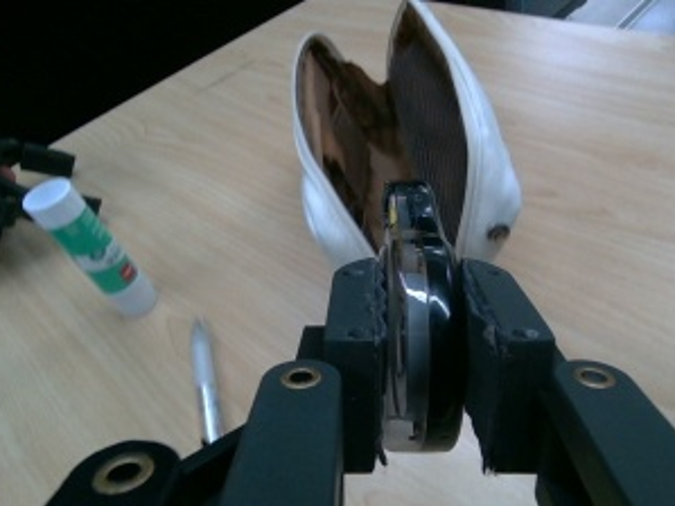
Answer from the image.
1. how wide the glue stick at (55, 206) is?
2.2 cm
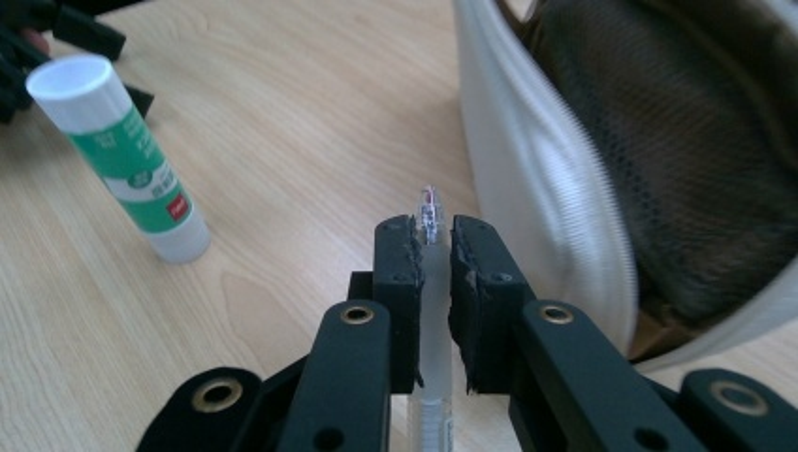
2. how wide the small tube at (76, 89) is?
2.4 cm
